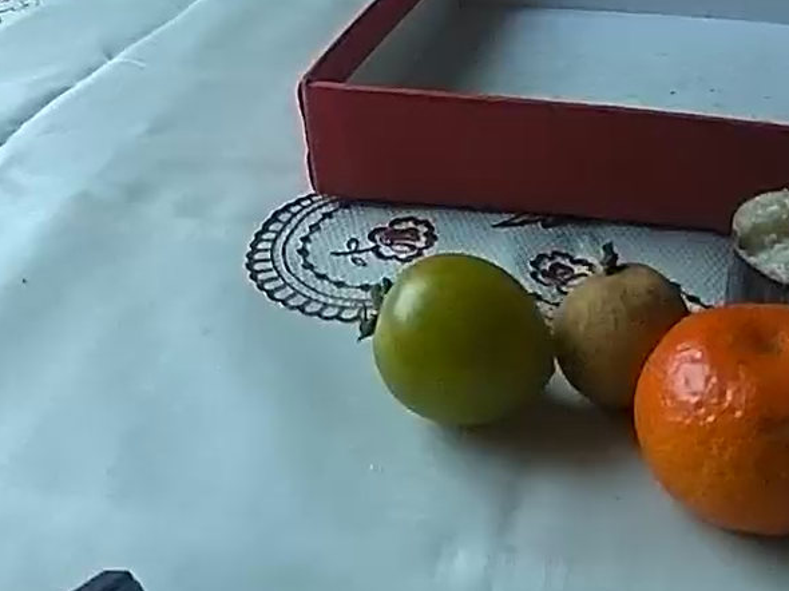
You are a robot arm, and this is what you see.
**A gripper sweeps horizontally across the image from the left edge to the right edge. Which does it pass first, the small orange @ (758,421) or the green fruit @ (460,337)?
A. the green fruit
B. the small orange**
A. the green fruit

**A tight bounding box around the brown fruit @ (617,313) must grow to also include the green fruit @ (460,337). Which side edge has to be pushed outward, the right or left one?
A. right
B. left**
B. left

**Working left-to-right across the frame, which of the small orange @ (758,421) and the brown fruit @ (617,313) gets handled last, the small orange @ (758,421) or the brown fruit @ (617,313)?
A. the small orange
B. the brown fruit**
A. the small orange

